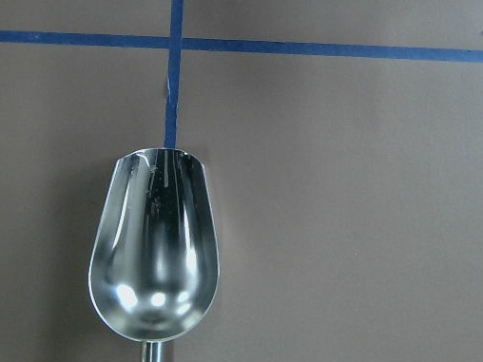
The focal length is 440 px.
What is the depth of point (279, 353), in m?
0.370
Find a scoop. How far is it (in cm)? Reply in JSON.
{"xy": [155, 264], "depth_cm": 34.2}
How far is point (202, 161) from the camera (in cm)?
37.4
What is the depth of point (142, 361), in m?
0.336
